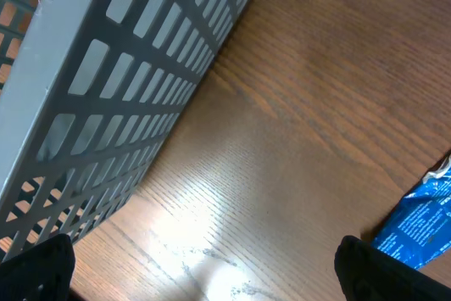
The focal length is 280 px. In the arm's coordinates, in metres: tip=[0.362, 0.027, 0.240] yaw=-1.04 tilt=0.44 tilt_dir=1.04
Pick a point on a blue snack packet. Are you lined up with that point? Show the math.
Blue snack packet: pixel (430, 223)
Spot straight below the gripper: (249, 166)
Gap right in the picture: about 0.184 m
Gap up in the picture: about -0.049 m
Picture right, in the arm's axes = (cos(yaw), sin(yaw)) = (cos(-1.04), sin(-1.04)) = (0.506, -0.862)
Picture up, in the arm's axes = (-sin(yaw), cos(yaw)) = (0.862, 0.506)
Move = gap right * picture right + gap up * picture up = 0.184 * (0.506, -0.862) + (-0.049) * (0.862, 0.506) = (0.051, -0.183) m
New position = tip + move = (0.362, 0.027) + (0.051, -0.183) = (0.413, -0.156) m
Length of the move = sqrt(0.051^2 + (-0.183)^2) = 0.190 m
Lined up (within 0.02 m)? 0.190 >= 0.02, so no
